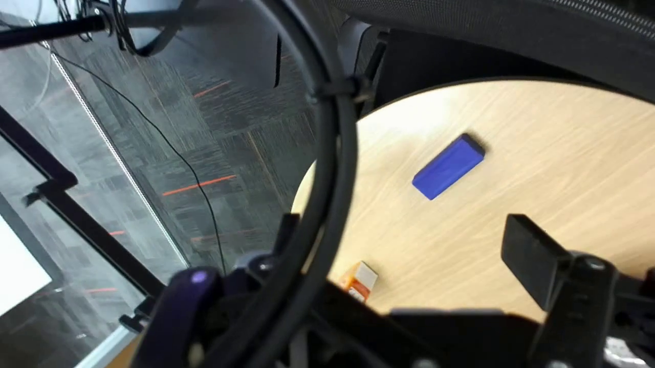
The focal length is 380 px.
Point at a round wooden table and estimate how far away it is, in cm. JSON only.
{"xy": [511, 200], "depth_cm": 64.3}
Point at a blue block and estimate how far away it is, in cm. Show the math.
Position in the image: (448, 166)
Opposite edges: (420, 191), (477, 142)
Apparent span = √((477 - 420)² + (191 - 142)²) = 75 px
Actual span ≈ 12.6 cm
Depth = focal length × actual span / apparent span = 380 × 12.6 / 75 = 63.8 cm
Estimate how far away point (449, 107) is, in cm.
61.3
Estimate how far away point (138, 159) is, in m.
2.114
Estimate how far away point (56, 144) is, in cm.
233.0
